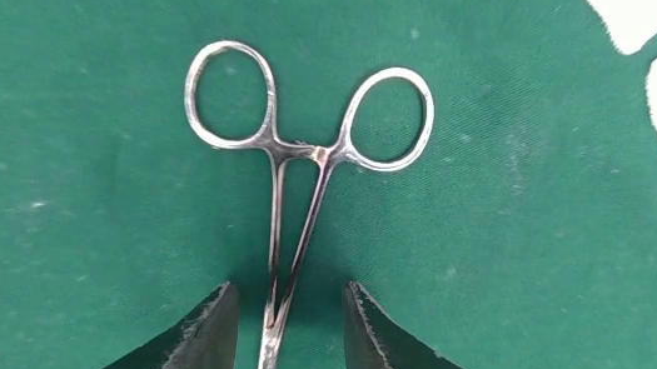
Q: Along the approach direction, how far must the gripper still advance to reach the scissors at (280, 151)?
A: 0.8 in
